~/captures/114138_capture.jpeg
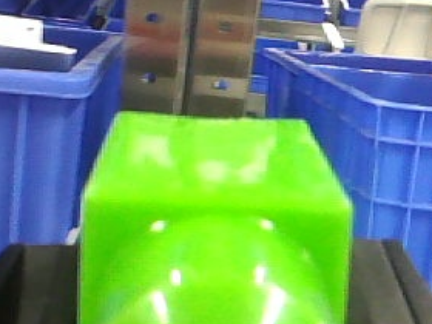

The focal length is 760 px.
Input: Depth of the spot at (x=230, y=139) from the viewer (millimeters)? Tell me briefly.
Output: I'd say 102 mm.
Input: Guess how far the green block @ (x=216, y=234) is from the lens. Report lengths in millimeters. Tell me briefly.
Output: Depth: 85 mm.
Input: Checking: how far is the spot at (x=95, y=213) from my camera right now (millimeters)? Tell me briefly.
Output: Close to 87 mm.
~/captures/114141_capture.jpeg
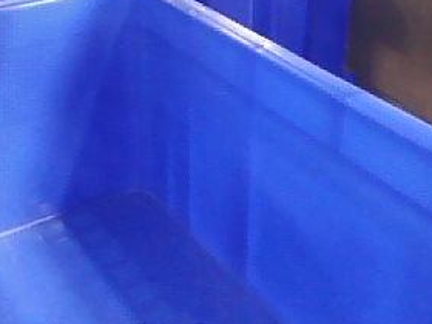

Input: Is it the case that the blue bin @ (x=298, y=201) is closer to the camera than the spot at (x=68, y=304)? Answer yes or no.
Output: Yes
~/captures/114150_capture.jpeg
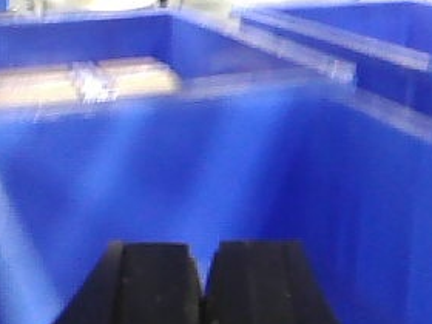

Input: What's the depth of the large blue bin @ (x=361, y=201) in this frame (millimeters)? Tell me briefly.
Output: About 639 mm from the camera.
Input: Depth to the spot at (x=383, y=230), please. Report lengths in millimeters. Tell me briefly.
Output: The camera is 617 mm from the spot at (x=383, y=230).
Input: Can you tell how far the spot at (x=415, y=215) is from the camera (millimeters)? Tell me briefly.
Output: 579 mm.
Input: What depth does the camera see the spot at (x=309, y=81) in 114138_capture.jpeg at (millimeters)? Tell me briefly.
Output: It's about 769 mm away.
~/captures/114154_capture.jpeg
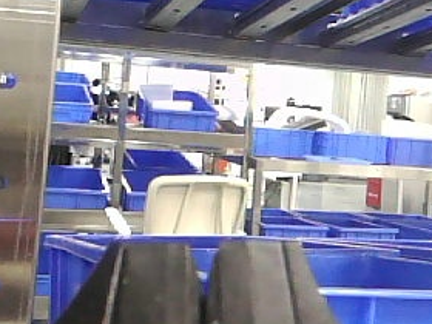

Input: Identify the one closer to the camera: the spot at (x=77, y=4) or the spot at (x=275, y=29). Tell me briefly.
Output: The spot at (x=77, y=4), it seems.
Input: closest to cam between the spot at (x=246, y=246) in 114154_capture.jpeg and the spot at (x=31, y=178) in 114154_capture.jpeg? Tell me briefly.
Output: It's the spot at (x=246, y=246) in 114154_capture.jpeg.
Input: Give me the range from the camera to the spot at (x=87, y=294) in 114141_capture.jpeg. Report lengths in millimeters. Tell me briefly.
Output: Roughly 478 mm.
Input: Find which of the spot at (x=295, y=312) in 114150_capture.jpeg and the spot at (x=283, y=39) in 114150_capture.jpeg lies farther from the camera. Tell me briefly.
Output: The spot at (x=283, y=39) in 114150_capture.jpeg is the more distant one.
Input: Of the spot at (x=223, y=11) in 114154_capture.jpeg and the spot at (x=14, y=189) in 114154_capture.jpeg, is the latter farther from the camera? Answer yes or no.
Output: No
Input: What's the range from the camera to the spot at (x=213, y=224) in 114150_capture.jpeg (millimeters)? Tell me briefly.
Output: Roughly 672 mm.
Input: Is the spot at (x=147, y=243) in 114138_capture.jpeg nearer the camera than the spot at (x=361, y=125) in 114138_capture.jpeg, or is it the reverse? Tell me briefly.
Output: It looks like the spot at (x=147, y=243) in 114138_capture.jpeg is nearer.
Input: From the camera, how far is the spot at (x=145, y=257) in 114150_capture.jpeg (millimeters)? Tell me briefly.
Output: 117 mm from the camera.
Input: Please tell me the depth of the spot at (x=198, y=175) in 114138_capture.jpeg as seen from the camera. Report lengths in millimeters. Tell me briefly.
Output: About 91 mm from the camera.
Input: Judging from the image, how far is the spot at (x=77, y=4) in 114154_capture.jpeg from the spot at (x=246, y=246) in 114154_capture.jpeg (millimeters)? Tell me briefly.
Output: I'd say 933 mm.
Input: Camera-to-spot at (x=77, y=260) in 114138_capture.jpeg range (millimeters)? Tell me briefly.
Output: Depth: 103 mm.
